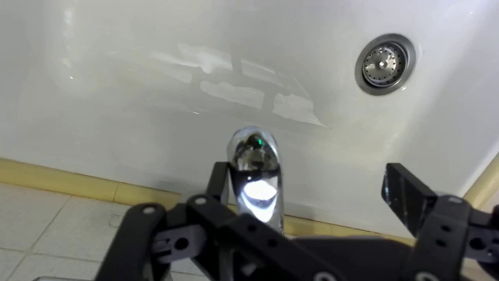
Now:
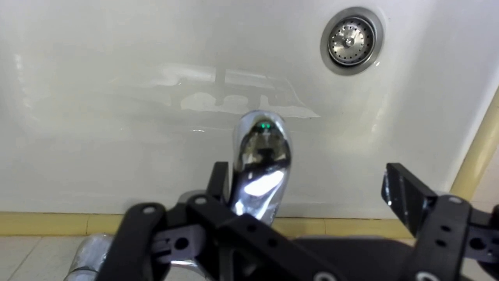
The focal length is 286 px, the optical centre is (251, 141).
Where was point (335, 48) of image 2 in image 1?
[367, 67]
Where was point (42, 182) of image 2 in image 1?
[75, 143]
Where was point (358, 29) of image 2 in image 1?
[392, 54]
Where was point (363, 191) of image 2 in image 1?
[368, 204]
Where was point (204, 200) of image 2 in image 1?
on the gripper
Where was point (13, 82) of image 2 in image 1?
[57, 38]
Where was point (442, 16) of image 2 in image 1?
[473, 58]
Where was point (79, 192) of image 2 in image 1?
[111, 159]
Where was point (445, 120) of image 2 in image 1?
[456, 154]
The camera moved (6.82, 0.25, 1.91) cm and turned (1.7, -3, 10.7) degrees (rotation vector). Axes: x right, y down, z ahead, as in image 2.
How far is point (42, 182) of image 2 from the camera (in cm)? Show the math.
Match in image 1: (75, 143)
Lens distortion: small
Without the rotation = (75, 143) rotated by (-1.7, 3, -10.7) degrees = (99, 182)
Shift in x = 99 - 42 = 57 px
Pixels from centre = 99 - 251 = -152 px
Depth = (focal length × move right - pixels from centre × move ahead) / shift = (286 × 6.82 - (-152) × 1.91) / 57 = (1950.52 - (-290.32)) / 57 = 2240.84 / 57 = 39.3 cm
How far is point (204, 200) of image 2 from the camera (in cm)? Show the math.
Match in image 1: it moves with the camera, so can't triangulate
Estimated depth ≈ 11.5 cm
